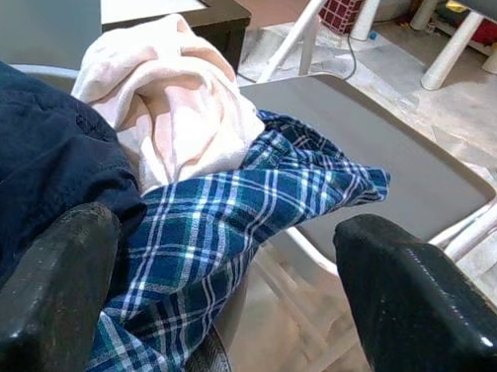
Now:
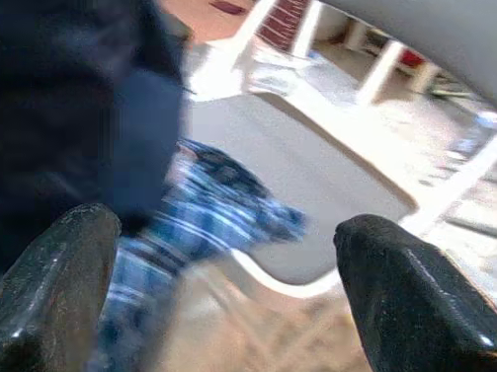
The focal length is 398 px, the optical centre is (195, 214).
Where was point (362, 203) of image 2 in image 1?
[429, 189]
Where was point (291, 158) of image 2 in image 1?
[353, 141]
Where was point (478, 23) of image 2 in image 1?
out of view
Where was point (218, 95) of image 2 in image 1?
[276, 78]
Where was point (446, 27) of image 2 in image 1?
out of view
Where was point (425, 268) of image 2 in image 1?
on the gripper
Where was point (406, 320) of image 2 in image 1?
on the gripper
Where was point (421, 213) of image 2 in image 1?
out of view
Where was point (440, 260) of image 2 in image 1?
on the gripper
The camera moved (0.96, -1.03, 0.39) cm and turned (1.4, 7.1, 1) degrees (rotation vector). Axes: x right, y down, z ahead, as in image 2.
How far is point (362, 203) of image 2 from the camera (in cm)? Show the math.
Same point in image 1: (429, 189)
Lens distortion: small
With the camera's turn undone = (429, 189) rotated by (-1.4, -7.1, -1) degrees = (366, 197)
Shift in y = 197 - 203 = -6 px, too small to triangulate
Estimated depth ~ 57.2 cm
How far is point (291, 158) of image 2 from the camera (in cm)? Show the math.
Same point in image 1: (353, 141)
Lens distortion: small
With the camera's turn undone = (353, 141) rotated by (-1.4, -7.1, -1) degrees = (297, 151)
Shift in y = 151 - 158 = -7 px, too small to triangulate
Estimated depth ~ 60.9 cm
